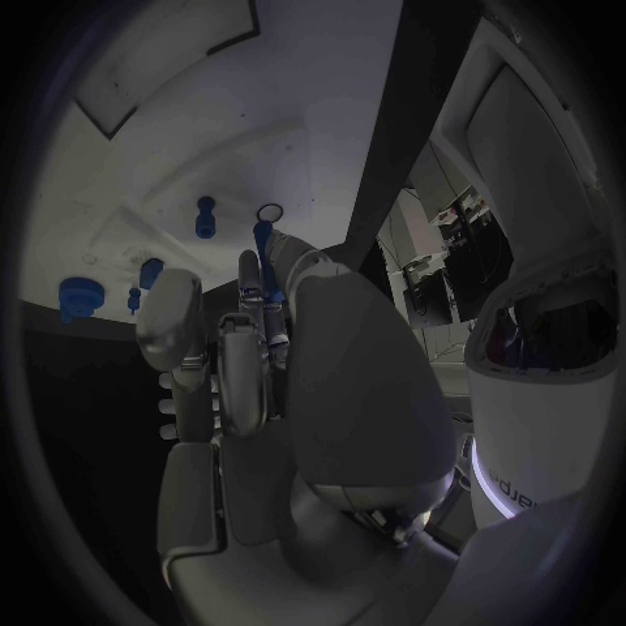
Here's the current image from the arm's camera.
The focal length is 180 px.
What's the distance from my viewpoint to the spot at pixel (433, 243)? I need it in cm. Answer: 130.8
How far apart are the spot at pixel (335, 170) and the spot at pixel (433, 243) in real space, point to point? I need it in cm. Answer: 167.5
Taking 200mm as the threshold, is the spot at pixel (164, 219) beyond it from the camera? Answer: Nope.
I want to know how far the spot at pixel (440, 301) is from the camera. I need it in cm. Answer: 125.1
